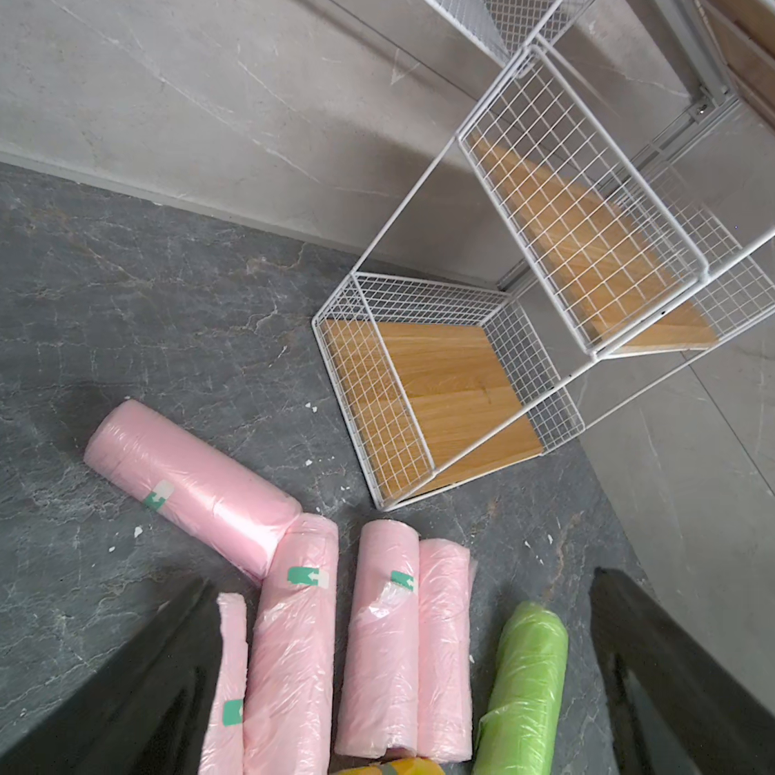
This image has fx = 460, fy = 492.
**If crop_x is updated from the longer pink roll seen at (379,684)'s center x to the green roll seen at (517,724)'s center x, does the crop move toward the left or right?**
right

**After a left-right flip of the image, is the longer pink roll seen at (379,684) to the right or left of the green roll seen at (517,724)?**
right

